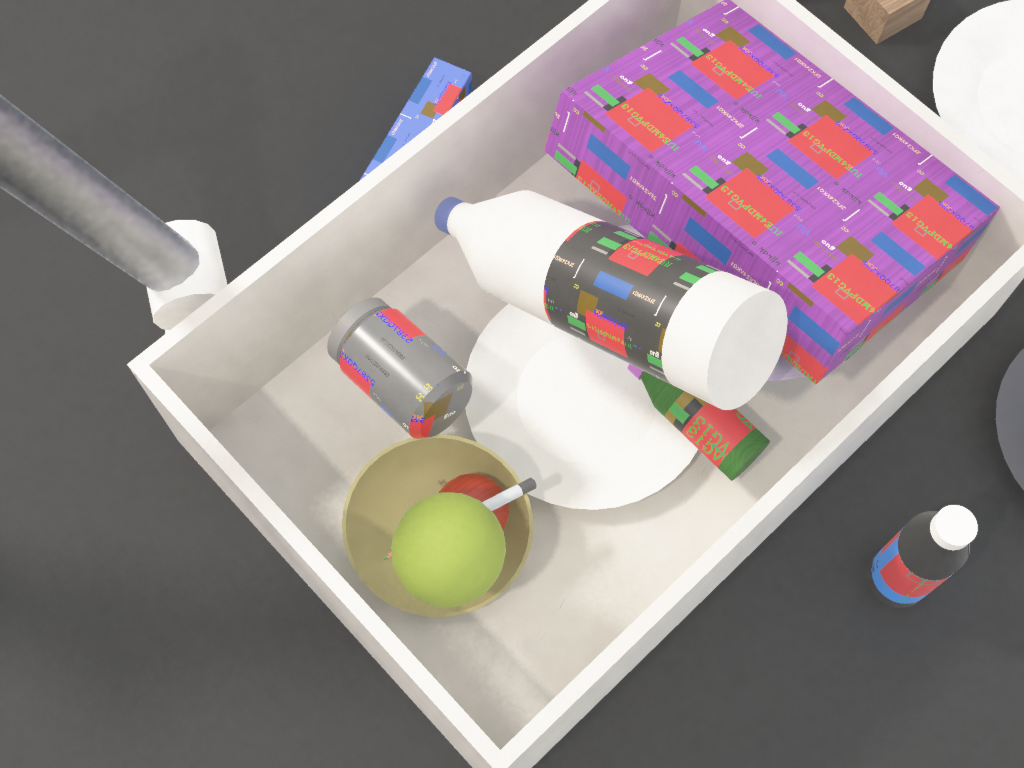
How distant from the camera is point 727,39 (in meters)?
1.131

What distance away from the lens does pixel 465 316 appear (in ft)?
3.913

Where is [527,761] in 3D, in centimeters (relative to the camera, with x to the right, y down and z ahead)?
(1.1, 27.2, 97.6)

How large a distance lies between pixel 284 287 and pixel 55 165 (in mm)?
240

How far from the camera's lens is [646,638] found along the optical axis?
0.960 metres

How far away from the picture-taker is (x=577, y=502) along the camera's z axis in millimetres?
1109

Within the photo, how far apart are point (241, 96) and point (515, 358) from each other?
376mm

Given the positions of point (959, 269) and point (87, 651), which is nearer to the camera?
point (87, 651)

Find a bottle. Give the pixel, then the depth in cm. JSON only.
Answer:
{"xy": [707, 425], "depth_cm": 108.8}

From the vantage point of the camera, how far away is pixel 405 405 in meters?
1.008

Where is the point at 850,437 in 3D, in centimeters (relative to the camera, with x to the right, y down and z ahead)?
(25.0, 4.0, 100.0)

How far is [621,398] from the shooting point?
3.807ft

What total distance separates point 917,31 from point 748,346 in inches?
21.60

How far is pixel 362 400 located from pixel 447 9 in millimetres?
415

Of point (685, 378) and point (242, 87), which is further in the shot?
point (242, 87)

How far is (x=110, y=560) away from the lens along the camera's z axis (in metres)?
1.112

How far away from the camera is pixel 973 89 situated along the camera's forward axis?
4.200 ft
